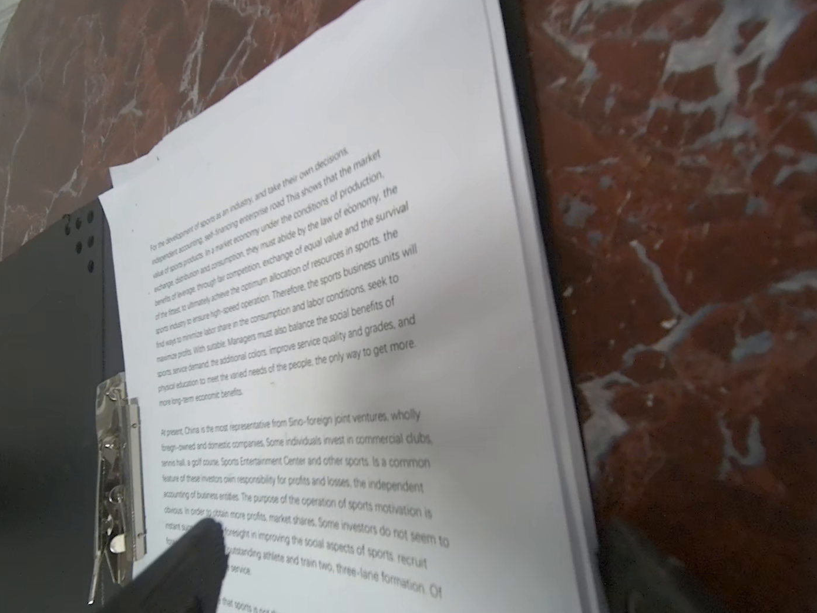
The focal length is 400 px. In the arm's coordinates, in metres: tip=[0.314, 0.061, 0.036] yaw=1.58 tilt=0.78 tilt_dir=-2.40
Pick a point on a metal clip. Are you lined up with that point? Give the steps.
Metal clip: at (118, 526)
Spot straight below the gripper: (449, 503)
Offset right in the picture ~ -0.192 m
Offset up in the picture ~ -0.045 m
Picture right, in the arm's axes = (cos(yaw), sin(yaw)) = (cos(1.58), sin(1.58)) = (-0.009, 1.000)
Picture up, in the arm's axes = (-sin(yaw), cos(yaw)) = (-1.000, -0.009)
Move = offset right * picture right + offset up * picture up = -0.192 * (-0.009, 1.000) + (-0.045) * (-1.000, -0.009) = (0.047, -0.192) m
New position = tip + move = (0.314, 0.061) + (0.047, -0.192) = (0.361, -0.131) m
Length of the move = sqrt(0.047**2 + (-0.192)**2) = 0.198 m
Lined up (within 0.02 m)? 0.198 >= 0.02, so no
